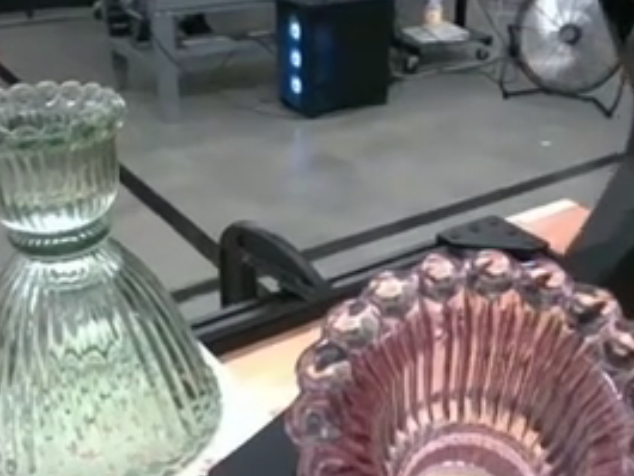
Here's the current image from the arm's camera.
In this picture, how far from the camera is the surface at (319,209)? around 284.8 cm
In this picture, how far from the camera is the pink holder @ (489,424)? around 8.8 cm
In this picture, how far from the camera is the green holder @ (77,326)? around 21.8 cm
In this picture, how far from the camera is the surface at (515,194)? around 296.6 cm
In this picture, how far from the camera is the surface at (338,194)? around 296.7 cm
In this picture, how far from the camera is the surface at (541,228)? around 68.1 cm
